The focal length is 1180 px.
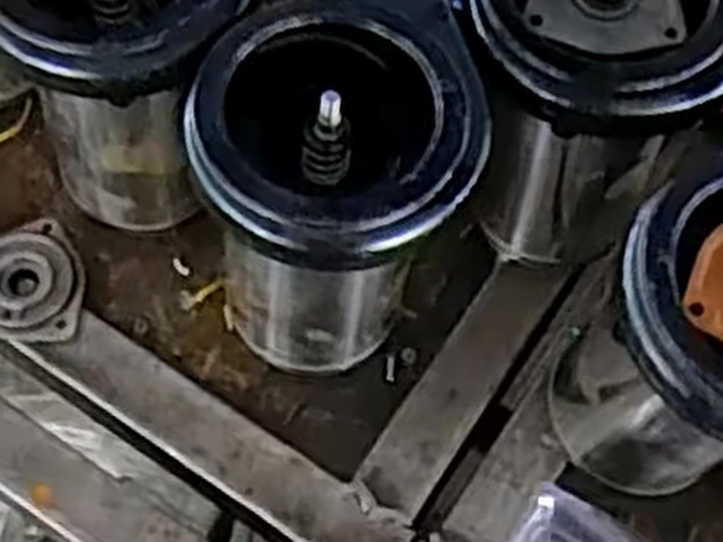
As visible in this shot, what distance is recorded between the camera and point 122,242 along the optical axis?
641mm

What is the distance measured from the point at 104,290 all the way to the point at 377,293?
164 mm

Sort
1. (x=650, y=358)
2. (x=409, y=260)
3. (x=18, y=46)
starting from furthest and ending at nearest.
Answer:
(x=409, y=260), (x=18, y=46), (x=650, y=358)

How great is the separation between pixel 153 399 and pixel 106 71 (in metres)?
0.188

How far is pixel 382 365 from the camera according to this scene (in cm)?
61.8

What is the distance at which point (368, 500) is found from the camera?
0.586 m

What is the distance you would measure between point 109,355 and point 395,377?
149 millimetres

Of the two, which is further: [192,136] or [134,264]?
[134,264]

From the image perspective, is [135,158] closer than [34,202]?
Yes

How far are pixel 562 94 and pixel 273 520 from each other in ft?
0.828

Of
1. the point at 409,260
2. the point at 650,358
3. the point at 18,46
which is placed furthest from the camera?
the point at 409,260

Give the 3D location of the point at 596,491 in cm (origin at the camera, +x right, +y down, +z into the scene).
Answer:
(11.8, 11.1, 59.8)

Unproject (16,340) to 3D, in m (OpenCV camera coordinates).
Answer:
(-0.179, 0.036, 0.612)

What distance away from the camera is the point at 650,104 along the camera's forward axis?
486mm

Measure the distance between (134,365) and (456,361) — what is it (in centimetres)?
16.8

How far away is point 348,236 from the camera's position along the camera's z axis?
0.453 meters

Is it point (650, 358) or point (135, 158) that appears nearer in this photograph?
point (650, 358)

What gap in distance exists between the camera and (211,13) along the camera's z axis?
0.494 m

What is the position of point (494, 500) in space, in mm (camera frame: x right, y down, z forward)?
(66, 114, 591)

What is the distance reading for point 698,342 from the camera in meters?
0.435

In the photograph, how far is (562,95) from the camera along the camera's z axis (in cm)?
49.2

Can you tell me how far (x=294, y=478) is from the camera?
0.592 m

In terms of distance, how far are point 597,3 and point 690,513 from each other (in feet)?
0.850
